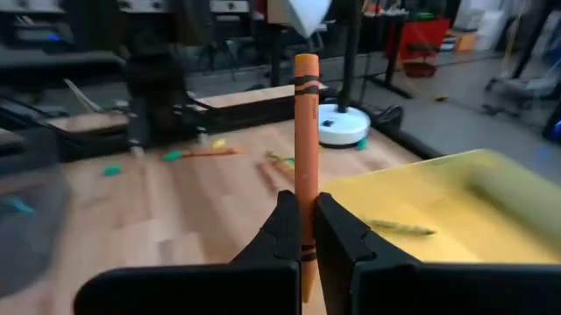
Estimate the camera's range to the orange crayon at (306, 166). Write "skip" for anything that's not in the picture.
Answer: approx. 10 centimetres
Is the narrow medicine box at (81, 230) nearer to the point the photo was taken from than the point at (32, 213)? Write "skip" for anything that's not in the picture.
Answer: skip
